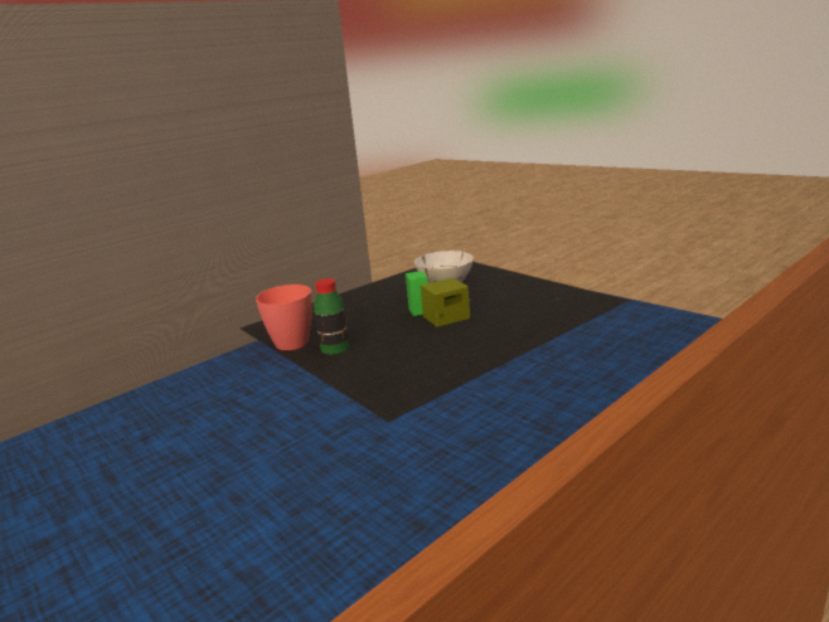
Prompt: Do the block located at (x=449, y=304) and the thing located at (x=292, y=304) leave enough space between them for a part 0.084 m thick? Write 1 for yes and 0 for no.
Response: 1

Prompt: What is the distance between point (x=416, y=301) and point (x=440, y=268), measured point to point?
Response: 0.093 m.

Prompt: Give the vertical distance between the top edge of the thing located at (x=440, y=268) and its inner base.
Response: 0.050 m.

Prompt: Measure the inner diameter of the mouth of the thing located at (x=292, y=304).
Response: 0.084 m.

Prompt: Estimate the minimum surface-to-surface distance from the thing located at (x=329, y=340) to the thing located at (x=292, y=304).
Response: 0.015 m.

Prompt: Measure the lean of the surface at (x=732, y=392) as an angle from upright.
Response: 0 deg.

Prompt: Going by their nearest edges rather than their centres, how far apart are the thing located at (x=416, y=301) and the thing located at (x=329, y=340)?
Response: 0.138 m.

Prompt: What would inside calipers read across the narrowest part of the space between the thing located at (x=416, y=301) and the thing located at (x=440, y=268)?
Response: 0.044 m.

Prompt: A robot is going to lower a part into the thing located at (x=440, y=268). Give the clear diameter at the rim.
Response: 0.106 m.

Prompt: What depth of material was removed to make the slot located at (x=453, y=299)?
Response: 0.026 m.

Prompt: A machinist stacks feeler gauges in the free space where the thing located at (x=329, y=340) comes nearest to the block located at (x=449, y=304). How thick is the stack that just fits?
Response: 0.146 m.

